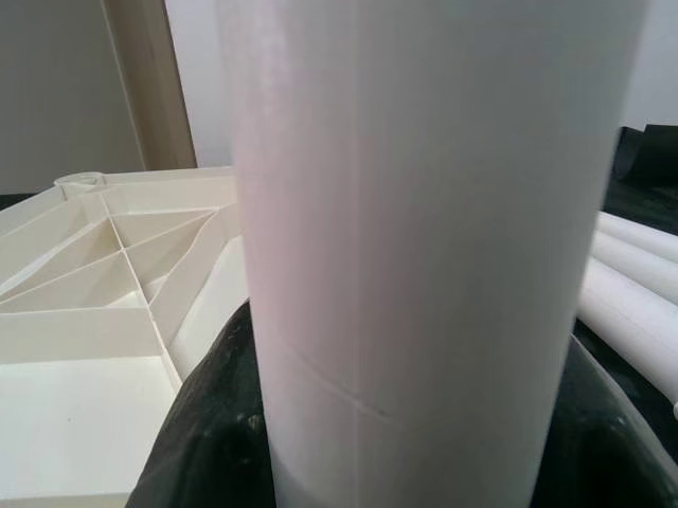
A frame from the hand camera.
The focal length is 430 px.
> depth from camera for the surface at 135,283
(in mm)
It's roughly 264 mm from the lens.
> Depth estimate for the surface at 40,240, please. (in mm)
343 mm from the camera.
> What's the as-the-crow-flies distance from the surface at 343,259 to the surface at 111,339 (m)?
I'd say 0.205 m.
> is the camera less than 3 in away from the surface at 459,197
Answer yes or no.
yes
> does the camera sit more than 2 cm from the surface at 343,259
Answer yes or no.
yes
